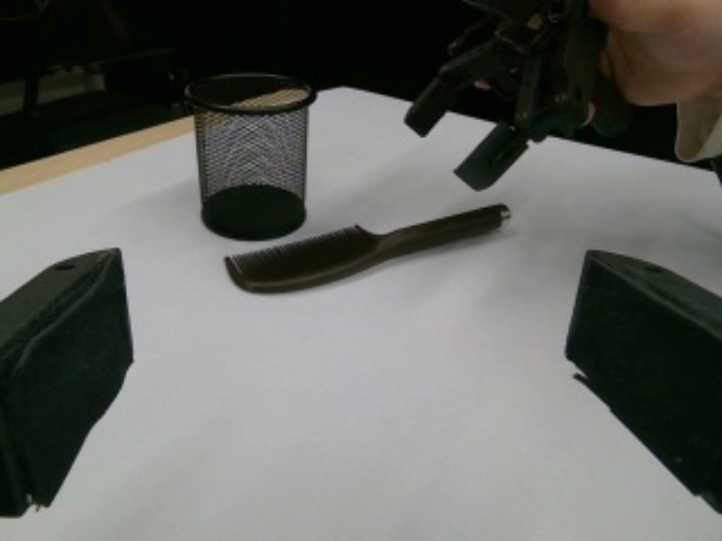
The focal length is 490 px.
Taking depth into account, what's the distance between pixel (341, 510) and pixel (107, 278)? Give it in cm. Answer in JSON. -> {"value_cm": 15.7}
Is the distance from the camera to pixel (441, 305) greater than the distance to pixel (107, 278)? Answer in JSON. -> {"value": true}
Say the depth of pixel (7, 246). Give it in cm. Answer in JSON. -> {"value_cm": 32.2}
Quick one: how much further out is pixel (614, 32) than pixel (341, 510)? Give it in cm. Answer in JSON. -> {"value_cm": 11.0}
